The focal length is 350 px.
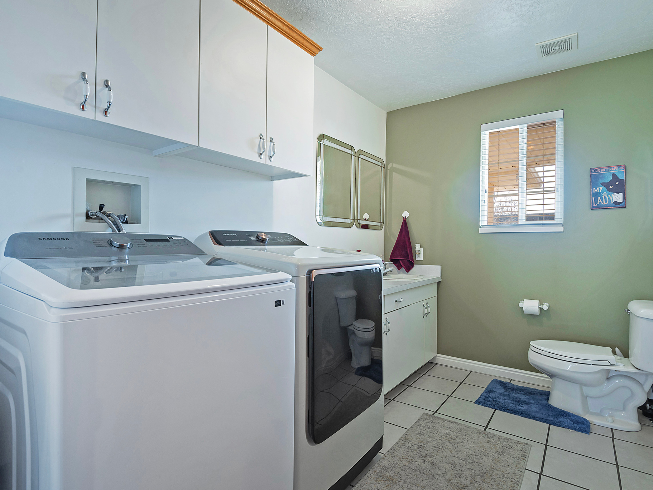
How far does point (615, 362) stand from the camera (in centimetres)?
216

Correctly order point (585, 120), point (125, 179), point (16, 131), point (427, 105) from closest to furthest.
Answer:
1. point (16, 131)
2. point (125, 179)
3. point (585, 120)
4. point (427, 105)

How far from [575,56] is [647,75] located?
0.50 meters

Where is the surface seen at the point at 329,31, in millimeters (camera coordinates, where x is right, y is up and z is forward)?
(21, 1394, 2292)

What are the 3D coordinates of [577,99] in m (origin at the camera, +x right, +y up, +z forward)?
(1.97, 1.14, 2.66)

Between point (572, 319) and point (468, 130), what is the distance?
182cm

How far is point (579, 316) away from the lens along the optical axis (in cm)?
265

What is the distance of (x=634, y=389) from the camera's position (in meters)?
2.13

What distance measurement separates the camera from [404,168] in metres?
3.56

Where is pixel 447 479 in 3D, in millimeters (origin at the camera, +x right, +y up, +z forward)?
(604, -1162, 1711)

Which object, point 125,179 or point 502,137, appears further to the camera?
point 502,137

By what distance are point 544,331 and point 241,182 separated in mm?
2625

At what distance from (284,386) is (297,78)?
1683 mm

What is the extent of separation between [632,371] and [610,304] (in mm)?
583

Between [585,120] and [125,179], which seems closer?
[125,179]

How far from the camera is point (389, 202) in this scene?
3.67m

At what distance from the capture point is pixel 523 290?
288cm

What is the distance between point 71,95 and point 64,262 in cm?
56

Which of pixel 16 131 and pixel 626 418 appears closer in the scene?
pixel 16 131

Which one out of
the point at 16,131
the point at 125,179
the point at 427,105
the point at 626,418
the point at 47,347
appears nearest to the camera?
the point at 47,347

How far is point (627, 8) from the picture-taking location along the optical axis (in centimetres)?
198

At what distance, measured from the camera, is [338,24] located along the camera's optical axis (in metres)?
2.21

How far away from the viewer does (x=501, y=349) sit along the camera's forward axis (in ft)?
9.83
